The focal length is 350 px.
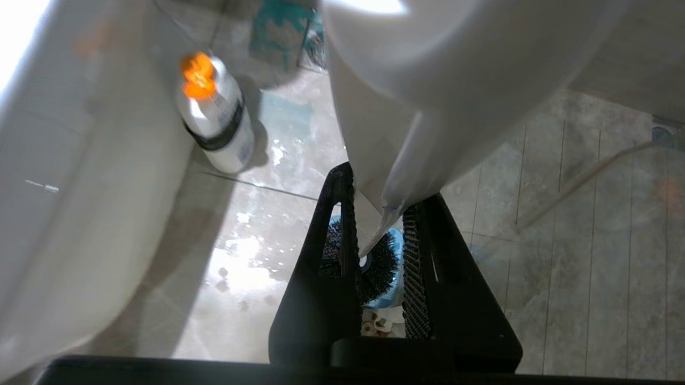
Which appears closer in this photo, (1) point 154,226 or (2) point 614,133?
(1) point 154,226

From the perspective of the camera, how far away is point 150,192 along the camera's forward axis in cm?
47.7

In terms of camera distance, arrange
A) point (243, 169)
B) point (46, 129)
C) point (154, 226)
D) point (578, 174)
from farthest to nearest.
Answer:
point (578, 174) → point (243, 169) → point (154, 226) → point (46, 129)

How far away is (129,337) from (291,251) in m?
0.276

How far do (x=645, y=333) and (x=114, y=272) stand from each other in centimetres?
89.5

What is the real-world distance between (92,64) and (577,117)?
2.696 ft

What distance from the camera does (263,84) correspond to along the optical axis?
63.1cm

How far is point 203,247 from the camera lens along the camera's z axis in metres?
0.561

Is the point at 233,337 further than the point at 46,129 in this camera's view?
Yes

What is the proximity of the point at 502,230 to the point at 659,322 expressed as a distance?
13.77 inches

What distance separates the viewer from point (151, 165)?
0.452m

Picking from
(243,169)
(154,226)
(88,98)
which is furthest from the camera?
(243,169)

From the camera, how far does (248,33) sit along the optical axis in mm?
645

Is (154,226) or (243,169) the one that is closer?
(154,226)

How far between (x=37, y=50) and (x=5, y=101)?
0.105 feet

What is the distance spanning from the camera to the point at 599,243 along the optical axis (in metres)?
0.659

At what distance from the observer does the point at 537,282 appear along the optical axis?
2.053 ft

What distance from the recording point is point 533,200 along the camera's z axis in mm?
653

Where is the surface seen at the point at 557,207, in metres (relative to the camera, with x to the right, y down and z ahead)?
(0.413, 0.026, 0.658)

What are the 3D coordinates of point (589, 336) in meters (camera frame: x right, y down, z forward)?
(0.448, 0.259, 0.619)

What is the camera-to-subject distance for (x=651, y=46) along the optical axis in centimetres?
58.7

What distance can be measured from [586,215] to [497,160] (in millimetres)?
211

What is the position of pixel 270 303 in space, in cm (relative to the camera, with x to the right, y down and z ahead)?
(-12.1, 18.0, 56.2)
